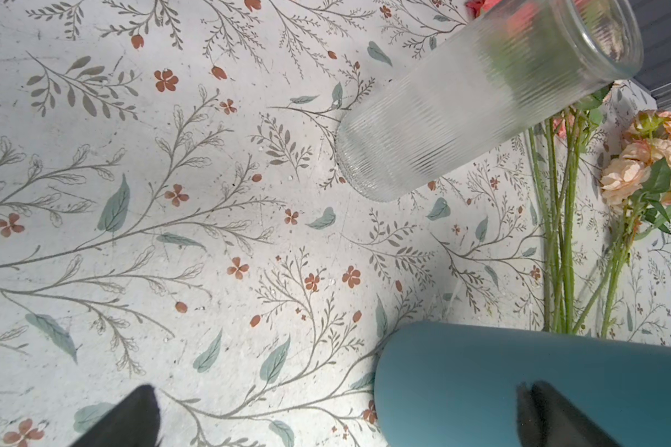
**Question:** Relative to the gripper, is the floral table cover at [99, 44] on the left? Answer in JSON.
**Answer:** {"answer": true}

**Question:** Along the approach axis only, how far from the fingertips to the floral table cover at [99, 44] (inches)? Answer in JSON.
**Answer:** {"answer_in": 8}

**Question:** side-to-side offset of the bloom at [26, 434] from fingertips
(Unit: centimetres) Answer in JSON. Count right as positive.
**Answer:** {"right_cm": -16}

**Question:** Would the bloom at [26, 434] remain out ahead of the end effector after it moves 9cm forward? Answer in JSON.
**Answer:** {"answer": false}

